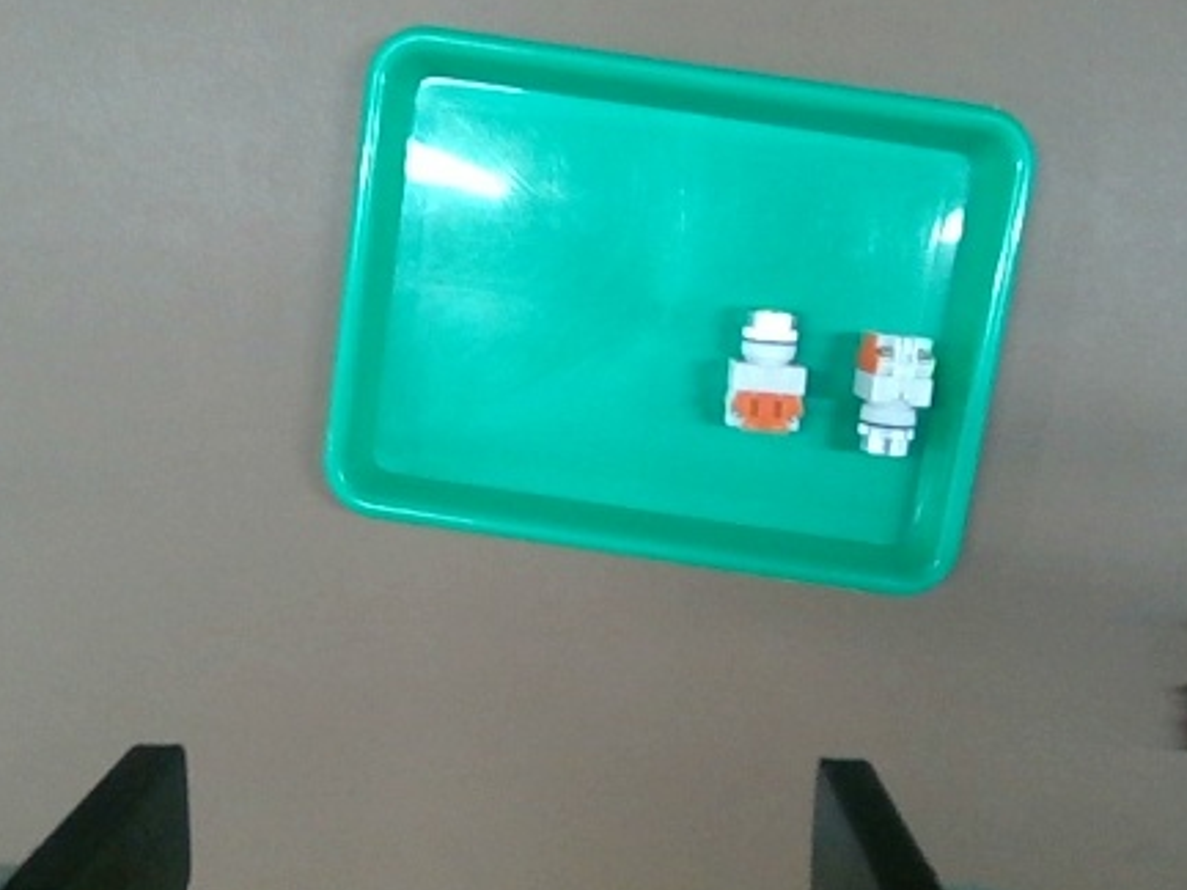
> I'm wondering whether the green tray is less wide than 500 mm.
yes
